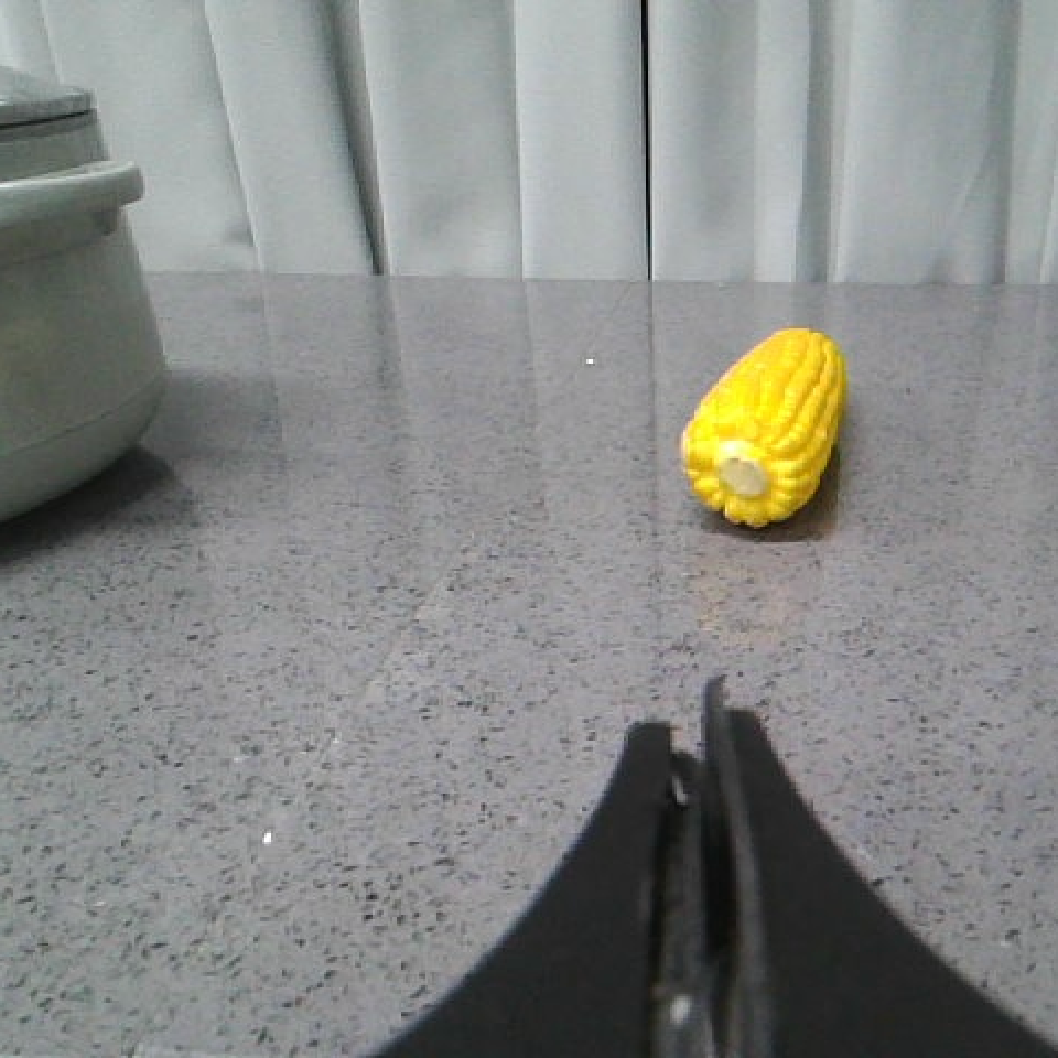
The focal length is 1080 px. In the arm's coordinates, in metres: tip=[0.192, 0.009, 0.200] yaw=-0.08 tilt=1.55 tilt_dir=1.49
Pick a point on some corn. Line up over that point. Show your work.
Corn: pixel (768, 424)
Going straight down, the gripper lands: below the picture
Error right in the picture: about 0.025 m
Error up in the picture: about 0.260 m
Picture right, in the arm's axes = (cos(yaw), sin(yaw)) = (cos(-0.08), sin(-0.08)) = (0.997, -0.080)
Picture up, in the arm's axes = (-sin(yaw), cos(yaw)) = (0.080, 0.997)
Move = error right * picture right + error up * picture up = 0.025 * (0.997, -0.080) + 0.260 * (0.080, 0.997) = (0.046, 0.257) m
Target = tip + move = (0.192, 0.009) + (0.046, 0.257) = (0.238, 0.266) m
Length of the move = sqrt(0.046^2 + 0.257^2) = 0.261 m
Lined up before moving (within 0.02 m)? 0.261 >= 0.02, so no
